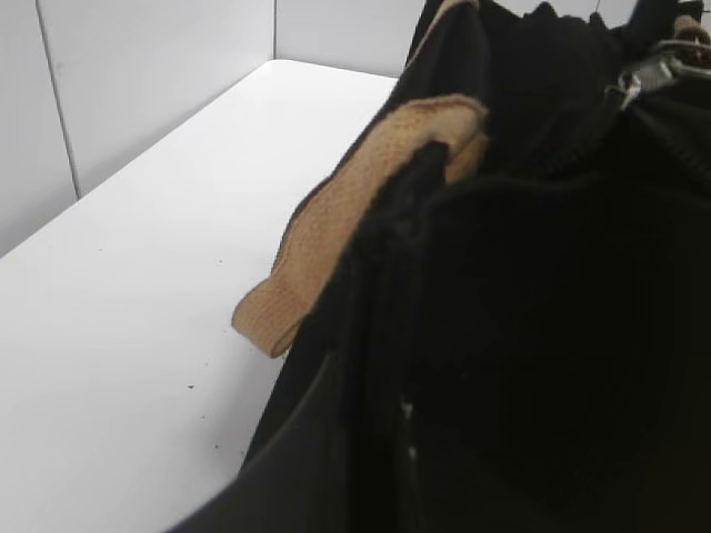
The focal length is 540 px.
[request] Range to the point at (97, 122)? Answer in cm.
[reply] Close to 41.1 cm.
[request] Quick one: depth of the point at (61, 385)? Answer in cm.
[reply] The camera is 25.4 cm from the point at (61, 385).
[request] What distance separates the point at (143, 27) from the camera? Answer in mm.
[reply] I'd estimate 439 mm.
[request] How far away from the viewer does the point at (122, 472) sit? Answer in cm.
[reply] It's about 22.2 cm away.
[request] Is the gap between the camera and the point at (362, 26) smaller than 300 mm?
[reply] No
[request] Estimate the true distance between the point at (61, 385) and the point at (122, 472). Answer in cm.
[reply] roughly 5.9 cm
